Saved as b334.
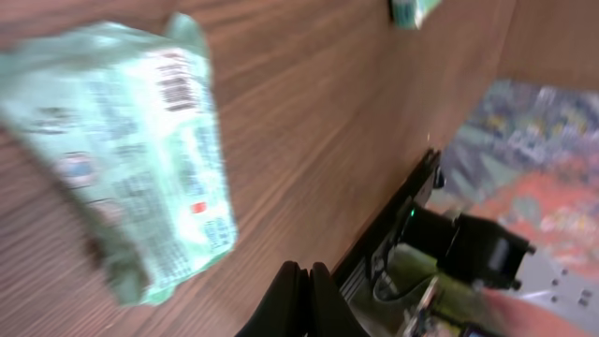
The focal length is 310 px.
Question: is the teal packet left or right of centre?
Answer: left

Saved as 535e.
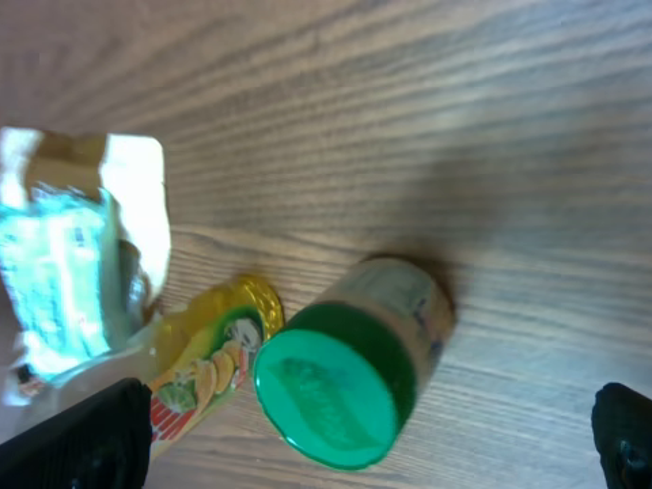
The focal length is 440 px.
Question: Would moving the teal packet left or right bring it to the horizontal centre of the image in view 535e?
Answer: right

